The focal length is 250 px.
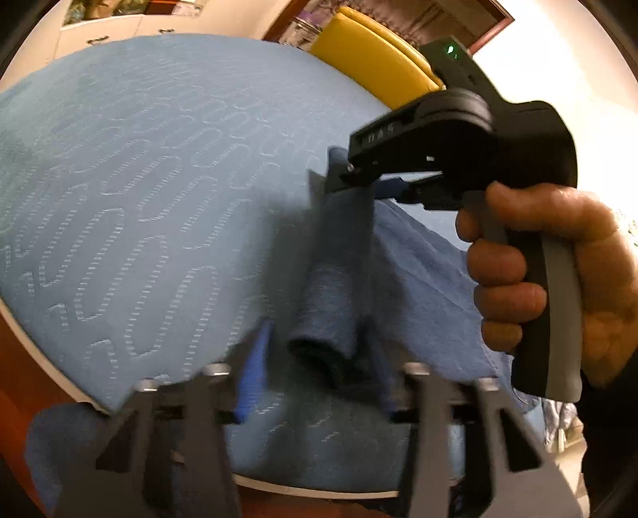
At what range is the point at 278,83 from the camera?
265mm

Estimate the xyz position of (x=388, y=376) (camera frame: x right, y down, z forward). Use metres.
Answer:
(0.023, 0.038, 0.072)

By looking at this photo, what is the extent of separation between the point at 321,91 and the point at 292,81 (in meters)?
0.07

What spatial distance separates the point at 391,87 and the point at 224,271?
67.31 inches

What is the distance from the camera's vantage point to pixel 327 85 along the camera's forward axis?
1.377 feet

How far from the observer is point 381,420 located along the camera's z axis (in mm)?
109

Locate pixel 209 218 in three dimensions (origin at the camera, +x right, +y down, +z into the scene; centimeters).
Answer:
(-5.2, -2.1, 10.8)

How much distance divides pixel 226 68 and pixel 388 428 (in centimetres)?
37.2

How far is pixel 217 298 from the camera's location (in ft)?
0.30

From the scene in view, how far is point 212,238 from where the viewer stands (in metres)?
0.10

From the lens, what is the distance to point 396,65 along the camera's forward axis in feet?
3.61

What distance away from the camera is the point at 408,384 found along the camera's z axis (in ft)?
0.22

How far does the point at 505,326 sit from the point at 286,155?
180 millimetres

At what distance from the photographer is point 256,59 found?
0.29 metres
